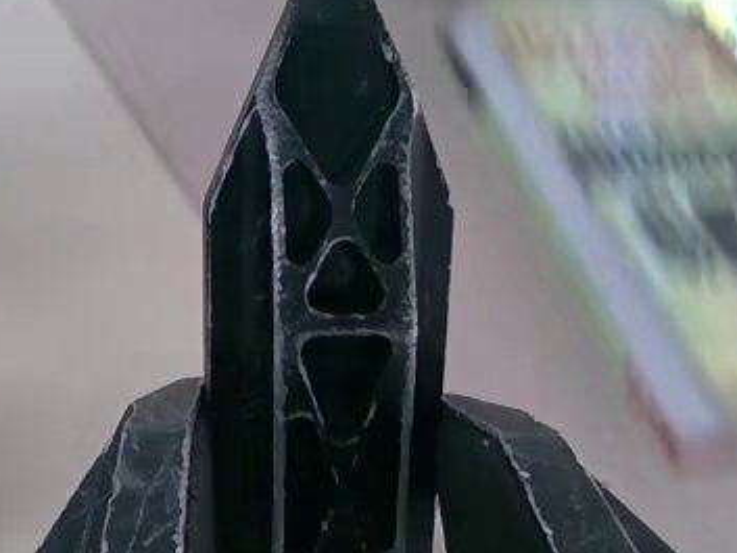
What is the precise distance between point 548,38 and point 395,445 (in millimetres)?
317

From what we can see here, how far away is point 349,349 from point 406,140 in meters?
0.023

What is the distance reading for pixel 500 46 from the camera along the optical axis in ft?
1.179

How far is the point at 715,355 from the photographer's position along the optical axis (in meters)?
0.293

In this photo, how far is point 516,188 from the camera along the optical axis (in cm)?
35.2

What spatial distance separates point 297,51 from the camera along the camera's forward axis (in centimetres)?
8.9

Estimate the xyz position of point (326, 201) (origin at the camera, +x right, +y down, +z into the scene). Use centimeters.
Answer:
(-0.5, -0.8, 8.6)

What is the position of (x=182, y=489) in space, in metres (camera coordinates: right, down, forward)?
(-0.016, 0.018, 0.067)

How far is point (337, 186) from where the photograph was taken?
8.6cm

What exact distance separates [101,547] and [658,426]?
0.899 feet

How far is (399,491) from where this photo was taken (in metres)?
0.087

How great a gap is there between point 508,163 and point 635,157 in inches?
1.97

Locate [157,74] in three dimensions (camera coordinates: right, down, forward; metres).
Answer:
(-0.083, -0.079, 0.315)

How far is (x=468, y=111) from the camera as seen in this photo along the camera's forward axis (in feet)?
1.214

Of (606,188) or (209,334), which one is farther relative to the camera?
(606,188)

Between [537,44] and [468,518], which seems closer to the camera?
[468,518]

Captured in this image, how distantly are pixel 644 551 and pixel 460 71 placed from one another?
33.5 centimetres

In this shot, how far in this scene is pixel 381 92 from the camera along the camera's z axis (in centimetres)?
8.9

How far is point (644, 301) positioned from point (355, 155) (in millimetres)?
241

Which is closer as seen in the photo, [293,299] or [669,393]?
[293,299]

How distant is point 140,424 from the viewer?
3.00 inches
